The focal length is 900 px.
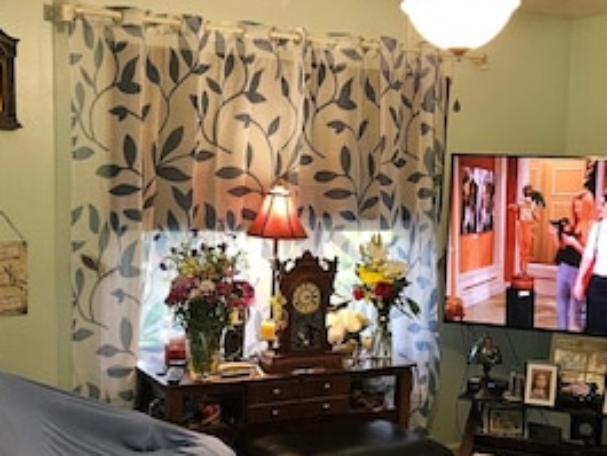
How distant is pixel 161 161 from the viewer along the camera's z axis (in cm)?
367

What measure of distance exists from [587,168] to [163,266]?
1.87m

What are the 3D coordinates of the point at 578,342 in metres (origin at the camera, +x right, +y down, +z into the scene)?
(1.27, 0.53, 4.05)

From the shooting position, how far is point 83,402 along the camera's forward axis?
125 inches

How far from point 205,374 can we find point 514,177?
1.66 meters

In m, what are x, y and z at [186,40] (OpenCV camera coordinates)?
(-0.46, -0.75, 3.67)

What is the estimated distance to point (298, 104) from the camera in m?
3.92

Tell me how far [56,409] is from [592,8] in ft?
10.3

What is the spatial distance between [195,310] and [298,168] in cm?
86

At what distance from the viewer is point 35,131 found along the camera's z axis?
348 centimetres

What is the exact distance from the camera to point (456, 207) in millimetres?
4151

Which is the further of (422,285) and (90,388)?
(422,285)

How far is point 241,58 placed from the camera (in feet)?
12.4

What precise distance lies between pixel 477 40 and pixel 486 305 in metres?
2.14

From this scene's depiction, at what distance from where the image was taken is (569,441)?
3.91 m

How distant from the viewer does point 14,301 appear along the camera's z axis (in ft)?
11.4

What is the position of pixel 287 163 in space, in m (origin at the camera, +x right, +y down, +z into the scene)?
(-0.07, -0.27, 3.92)

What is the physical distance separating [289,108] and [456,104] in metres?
0.95

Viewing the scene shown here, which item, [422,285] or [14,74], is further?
[422,285]

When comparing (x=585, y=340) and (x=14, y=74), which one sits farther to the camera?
(x=585, y=340)

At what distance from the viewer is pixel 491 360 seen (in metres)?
4.04
